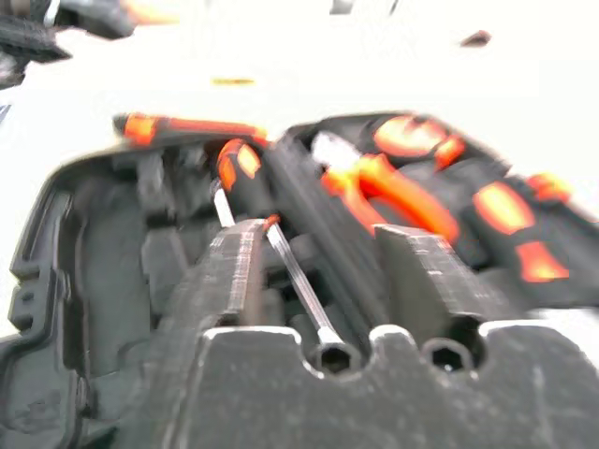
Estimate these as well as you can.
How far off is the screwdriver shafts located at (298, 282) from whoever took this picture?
About 17.8 cm from the camera.
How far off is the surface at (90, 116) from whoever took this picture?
About 35.1 cm from the camera.
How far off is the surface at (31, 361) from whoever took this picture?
About 13.4 cm from the camera.
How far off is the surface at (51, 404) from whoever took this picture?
About 12.5 cm from the camera.
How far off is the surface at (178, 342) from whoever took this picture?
About 6.7 cm from the camera.
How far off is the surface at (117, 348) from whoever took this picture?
About 15.9 cm from the camera.
